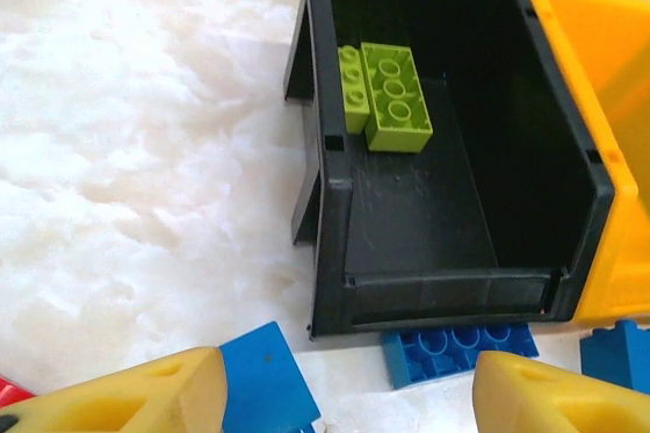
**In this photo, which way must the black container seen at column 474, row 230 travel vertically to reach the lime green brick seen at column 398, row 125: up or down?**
up

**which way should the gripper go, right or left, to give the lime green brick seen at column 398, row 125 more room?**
left

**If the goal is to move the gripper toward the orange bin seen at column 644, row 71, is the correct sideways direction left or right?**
right

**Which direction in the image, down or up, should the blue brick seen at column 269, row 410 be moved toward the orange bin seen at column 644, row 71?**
up

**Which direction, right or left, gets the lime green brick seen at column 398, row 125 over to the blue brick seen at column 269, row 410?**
left

